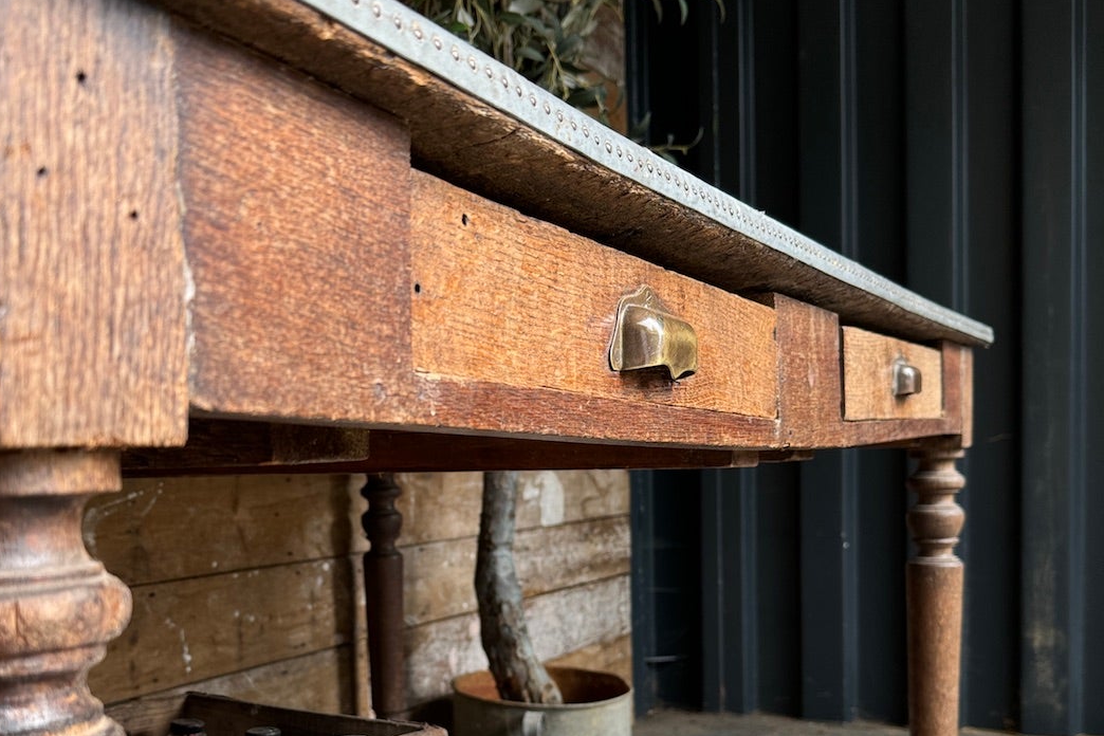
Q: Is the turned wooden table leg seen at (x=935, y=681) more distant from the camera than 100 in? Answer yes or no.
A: no
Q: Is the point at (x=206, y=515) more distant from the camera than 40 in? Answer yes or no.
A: yes
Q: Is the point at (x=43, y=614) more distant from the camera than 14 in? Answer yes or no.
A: yes
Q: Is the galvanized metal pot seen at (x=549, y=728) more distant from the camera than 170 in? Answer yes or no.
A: no
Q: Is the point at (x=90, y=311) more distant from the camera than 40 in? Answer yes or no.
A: no
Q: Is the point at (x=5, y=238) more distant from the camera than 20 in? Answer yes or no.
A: yes
